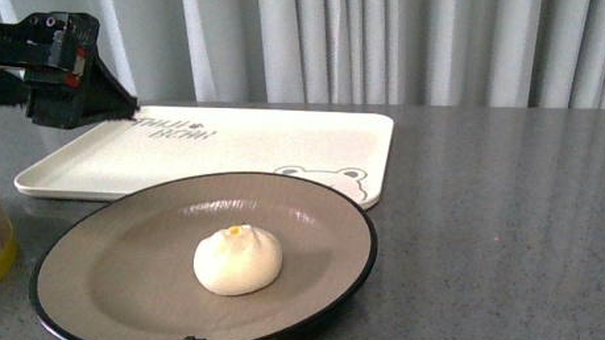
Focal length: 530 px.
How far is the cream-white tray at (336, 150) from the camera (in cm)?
59.7
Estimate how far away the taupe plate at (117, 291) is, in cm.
32.3
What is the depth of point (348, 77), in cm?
77.4
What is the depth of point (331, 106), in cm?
78.2
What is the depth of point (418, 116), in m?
0.732
